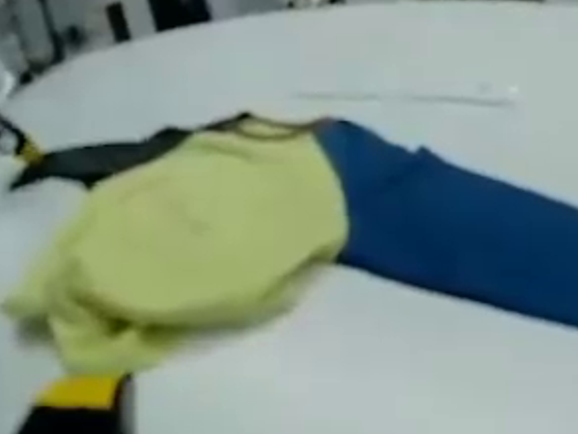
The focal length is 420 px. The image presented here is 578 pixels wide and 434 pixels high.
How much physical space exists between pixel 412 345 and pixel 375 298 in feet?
0.148

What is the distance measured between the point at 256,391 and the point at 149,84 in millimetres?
779

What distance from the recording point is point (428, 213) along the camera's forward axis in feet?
1.020

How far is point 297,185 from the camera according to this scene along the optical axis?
37.8 centimetres

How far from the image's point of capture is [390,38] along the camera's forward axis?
700 millimetres

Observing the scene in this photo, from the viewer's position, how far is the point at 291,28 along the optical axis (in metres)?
0.944

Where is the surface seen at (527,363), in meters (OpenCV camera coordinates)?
(0.130, 0.085, 0.194)

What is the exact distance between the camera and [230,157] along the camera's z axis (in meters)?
0.453

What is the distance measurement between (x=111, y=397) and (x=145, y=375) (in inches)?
7.35

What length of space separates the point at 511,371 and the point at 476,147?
240 millimetres

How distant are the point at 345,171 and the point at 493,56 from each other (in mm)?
365

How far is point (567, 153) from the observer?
0.324m

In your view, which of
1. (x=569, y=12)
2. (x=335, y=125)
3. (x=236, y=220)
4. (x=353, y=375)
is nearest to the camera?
(x=353, y=375)

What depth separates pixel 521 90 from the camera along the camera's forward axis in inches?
17.40

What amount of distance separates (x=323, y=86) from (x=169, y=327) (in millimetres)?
423

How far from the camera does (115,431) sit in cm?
8.1

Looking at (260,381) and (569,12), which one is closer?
(260,381)

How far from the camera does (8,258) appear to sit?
0.424m

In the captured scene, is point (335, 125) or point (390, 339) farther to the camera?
point (335, 125)

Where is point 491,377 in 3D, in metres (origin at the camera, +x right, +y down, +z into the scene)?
(0.108, 0.091, 0.196)

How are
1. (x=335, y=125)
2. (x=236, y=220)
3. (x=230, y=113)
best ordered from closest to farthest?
(x=236, y=220)
(x=335, y=125)
(x=230, y=113)

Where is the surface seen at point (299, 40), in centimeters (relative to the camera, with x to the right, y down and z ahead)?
(1.5, -37.4, 82.8)

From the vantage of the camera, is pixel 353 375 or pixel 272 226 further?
pixel 272 226
